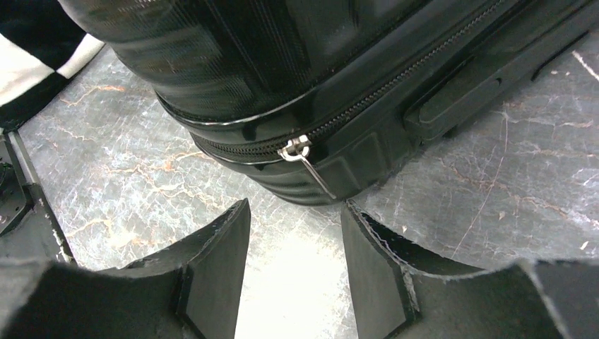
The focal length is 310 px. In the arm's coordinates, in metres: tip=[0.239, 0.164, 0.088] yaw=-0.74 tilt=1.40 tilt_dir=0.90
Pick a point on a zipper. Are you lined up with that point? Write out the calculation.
Zipper: at (287, 147)
Going straight down, the gripper lands at: (337, 245)
Gap right in the image: about 0.011 m (measured in the arm's xy plane; from this camera angle, the point appears left of the landing spot)
Gap up in the image: about 0.010 m
Image right, in the arm's axes = (cos(yaw), sin(yaw)) = (cos(-0.74), sin(-0.74)) = (0.738, -0.674)
Image up, in the arm's axes = (-sin(yaw), cos(yaw)) = (0.674, 0.738)
Move = gap right * image right + gap up * image up = 0.011 * (0.738, -0.674) + 0.010 * (0.674, 0.738) = (0.015, 0.000) m
Goal = tip + move = (0.239, 0.164) + (0.015, 0.000) = (0.254, 0.164) m
Length of the move = sqrt(0.015^2 + 0.000^2) = 0.015 m
Lined up (within 0.02 m)? 0.015 < 0.02, so yes
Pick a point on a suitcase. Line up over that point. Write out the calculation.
Suitcase: at (311, 87)
Going straight down, the gripper lands at: (337, 245)
Gap right in the image: about 0.028 m (measured in the arm's xy plane; from this camera angle, the point appears left of the landing spot)
Gap up in the image: about 0.017 m
Image right, in the arm's axes = (cos(yaw), sin(yaw)) = (cos(-0.74), sin(-0.74)) = (0.738, -0.674)
Image up, in the arm's axes = (-sin(yaw), cos(yaw)) = (0.674, 0.738)
Move = gap right * image right + gap up * image up = 0.028 * (0.738, -0.674) + 0.017 * (0.674, 0.738) = (0.032, -0.006) m
Goal = tip + move = (0.239, 0.164) + (0.032, -0.006) = (0.271, 0.158) m
Length of the move = sqrt(0.032^2 + (-0.006)^2) = 0.033 m
Lined up before moving (within 0.02 m)? 0.033 >= 0.02, so no
